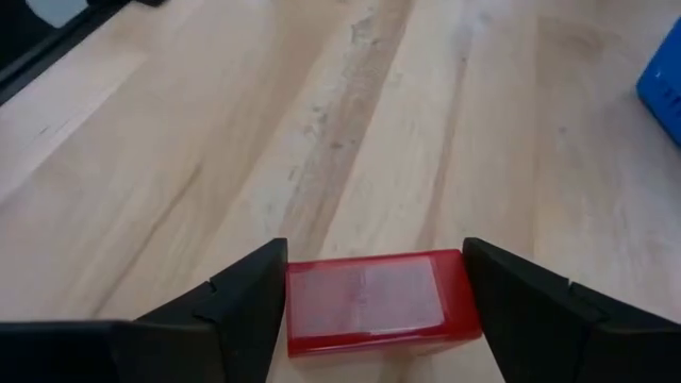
Is 0.0086 m more than the distance from the fingertips to the red block? Return a boolean.
false

